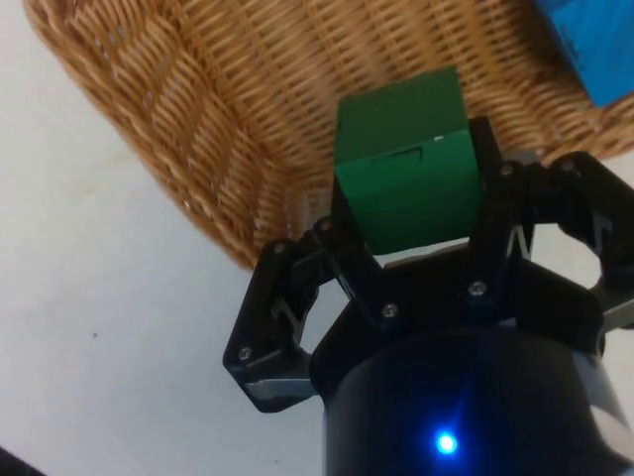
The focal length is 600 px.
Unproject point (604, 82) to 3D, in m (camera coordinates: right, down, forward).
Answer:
(0.114, -0.066, 0.243)

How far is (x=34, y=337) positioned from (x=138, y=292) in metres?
0.091

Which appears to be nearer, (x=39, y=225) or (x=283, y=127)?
(x=283, y=127)

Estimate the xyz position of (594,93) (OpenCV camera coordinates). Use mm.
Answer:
(112, -63, 247)

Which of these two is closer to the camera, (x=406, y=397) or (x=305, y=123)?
(x=406, y=397)

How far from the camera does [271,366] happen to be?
16.0 centimetres

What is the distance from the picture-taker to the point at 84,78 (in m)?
0.244

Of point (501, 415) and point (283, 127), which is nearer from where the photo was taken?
point (501, 415)

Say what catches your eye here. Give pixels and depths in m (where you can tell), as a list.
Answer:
- blue block (593, 51): 0.235 m
- wicker basket (198, 118): 0.289 m
- green block (407, 158)

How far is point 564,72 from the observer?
0.281 m

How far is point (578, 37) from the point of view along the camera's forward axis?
0.762ft

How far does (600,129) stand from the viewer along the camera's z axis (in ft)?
0.875

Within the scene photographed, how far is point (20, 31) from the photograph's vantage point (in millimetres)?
301

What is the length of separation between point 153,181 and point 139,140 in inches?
3.55

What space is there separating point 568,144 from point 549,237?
0.106 metres

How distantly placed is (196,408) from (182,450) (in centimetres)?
5.7

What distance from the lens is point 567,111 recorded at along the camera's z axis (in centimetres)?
27.5

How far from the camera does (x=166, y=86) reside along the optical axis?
0.275 meters
